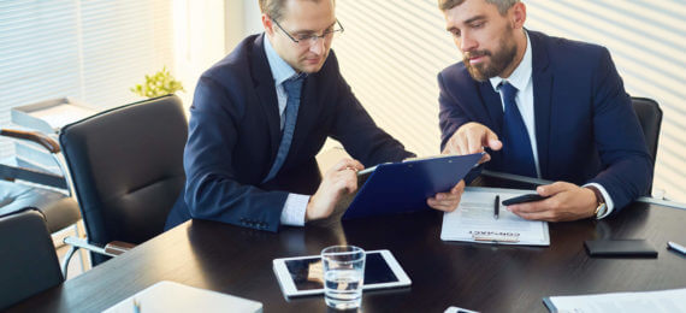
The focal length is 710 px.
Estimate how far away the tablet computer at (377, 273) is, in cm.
144.8
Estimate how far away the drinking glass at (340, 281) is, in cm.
133.9
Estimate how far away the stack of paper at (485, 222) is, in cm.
172.9
